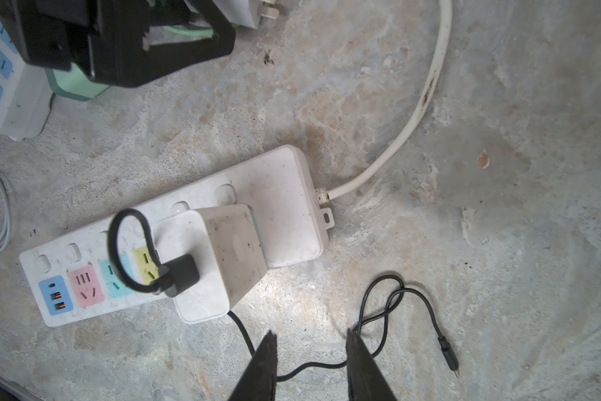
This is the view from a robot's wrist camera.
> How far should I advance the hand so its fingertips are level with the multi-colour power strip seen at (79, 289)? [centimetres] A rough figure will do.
10cm.
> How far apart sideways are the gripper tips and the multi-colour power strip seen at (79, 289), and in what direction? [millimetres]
Probably 227mm left.
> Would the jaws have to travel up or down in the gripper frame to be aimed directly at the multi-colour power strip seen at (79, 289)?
Move the gripper down.
